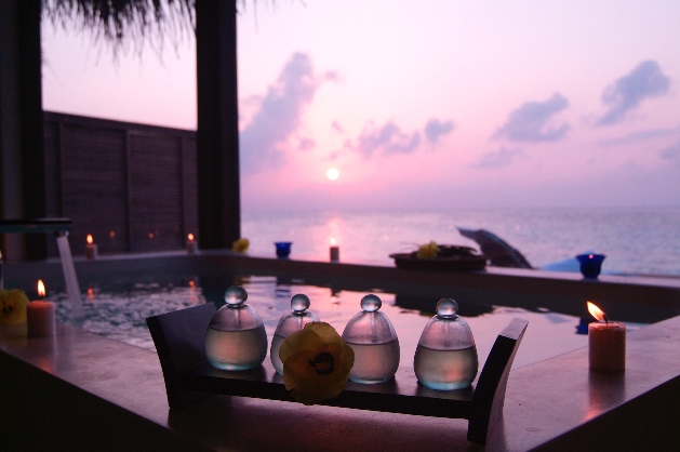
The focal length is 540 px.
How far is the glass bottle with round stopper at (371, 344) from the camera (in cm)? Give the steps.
Edge pixels: (366, 295), (379, 383)
True size ≈ 14.4 cm
Size in the image = √((379 − 366)² + (383 − 295)²) = 89 px
Depth = focal length × true size ÷ size in the image = 540 × 14.4 ÷ 89 = 87.4 cm
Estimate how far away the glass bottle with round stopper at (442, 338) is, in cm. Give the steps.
Edge pixels: (445, 298), (445, 390)
True size ≈ 14.5 cm
Size in the image = 390 − 298 = 92 px
Depth = focal length × true size ÷ size in the image = 540 × 14.5 ÷ 92 = 85.1 cm
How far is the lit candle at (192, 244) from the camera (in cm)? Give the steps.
Edge pixels: (191, 233), (191, 254)
True size ≈ 19.5 cm
Size in the image = 254 − 233 = 21 px
Depth = focal length × true size ÷ size in the image = 540 × 19.5 ÷ 21 = 501.4 cm
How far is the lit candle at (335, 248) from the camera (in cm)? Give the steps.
Edge pixels: (334, 238), (334, 262)
True size ≈ 18.8 cm
Size in the image = 262 − 238 = 24 px
Depth = focal length × true size ÷ size in the image = 540 × 18.8 ÷ 24 = 423.0 cm
